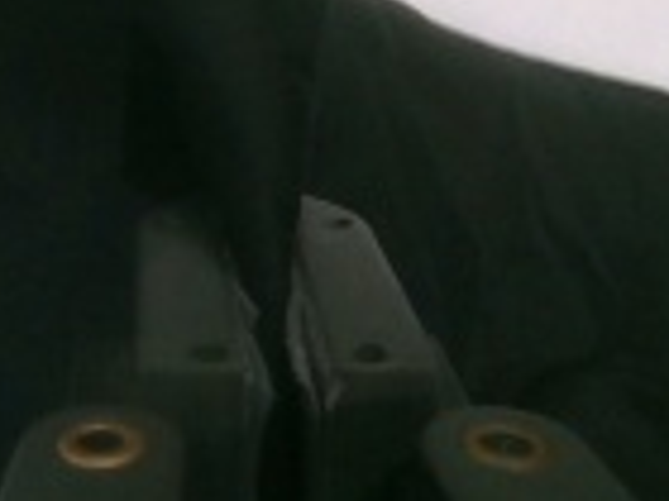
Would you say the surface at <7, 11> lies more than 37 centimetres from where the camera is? Nope.
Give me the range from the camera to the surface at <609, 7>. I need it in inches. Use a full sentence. Looking through the camera, the surface at <609, 7> is about 10.4 inches away.
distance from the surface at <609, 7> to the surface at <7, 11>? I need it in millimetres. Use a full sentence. The 3D distance between the surface at <609, 7> and the surface at <7, 11> comes to 153 millimetres.
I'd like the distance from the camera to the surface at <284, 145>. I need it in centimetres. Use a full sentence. The depth of the surface at <284, 145> is 10.7 centimetres.
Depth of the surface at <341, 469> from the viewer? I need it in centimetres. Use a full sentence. The z-distance from the camera to the surface at <341, 469> is 8.0 centimetres.
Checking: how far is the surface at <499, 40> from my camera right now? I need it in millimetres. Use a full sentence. The z-distance from the camera to the surface at <499, 40> is 242 millimetres.
